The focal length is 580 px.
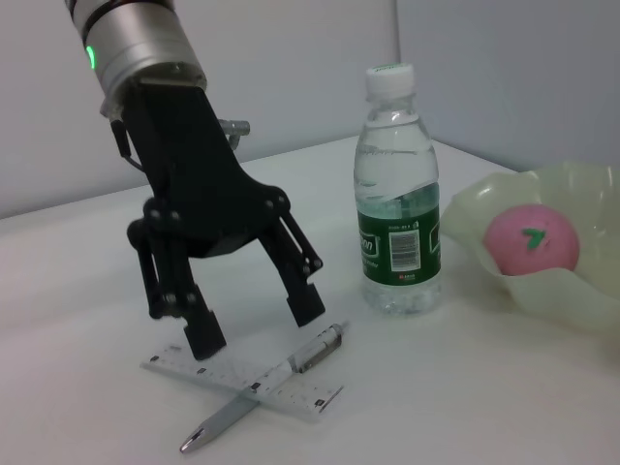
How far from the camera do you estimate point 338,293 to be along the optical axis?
0.48 m

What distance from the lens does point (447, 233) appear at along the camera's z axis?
1.425 ft

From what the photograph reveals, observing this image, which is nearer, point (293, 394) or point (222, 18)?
point (293, 394)

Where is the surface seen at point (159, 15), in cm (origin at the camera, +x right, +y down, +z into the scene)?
(-8.9, -12.3, 33.4)

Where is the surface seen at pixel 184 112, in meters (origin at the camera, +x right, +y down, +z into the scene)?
(-0.074, -0.068, 0.328)

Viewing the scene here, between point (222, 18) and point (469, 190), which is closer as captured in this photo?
point (469, 190)

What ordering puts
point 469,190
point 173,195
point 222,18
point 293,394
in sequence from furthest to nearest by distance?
point 222,18, point 469,190, point 293,394, point 173,195

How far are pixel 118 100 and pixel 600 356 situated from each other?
0.33 metres

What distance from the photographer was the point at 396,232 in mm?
403

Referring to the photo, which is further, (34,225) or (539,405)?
(34,225)

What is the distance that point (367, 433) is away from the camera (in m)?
0.34

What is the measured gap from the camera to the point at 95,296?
52.4 centimetres

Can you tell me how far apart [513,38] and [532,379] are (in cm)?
41.2

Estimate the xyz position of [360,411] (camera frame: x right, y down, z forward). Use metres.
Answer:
(0.026, 0.106, 0.352)

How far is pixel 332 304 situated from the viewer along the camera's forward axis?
1.522 ft

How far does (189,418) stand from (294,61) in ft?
1.87

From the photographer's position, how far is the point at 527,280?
0.37m

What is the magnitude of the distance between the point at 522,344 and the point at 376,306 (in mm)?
108

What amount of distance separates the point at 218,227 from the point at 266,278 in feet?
0.71

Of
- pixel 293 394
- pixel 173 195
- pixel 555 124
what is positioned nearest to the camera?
pixel 173 195

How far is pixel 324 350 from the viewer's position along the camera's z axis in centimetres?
40.2

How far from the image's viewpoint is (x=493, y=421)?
13.12 inches
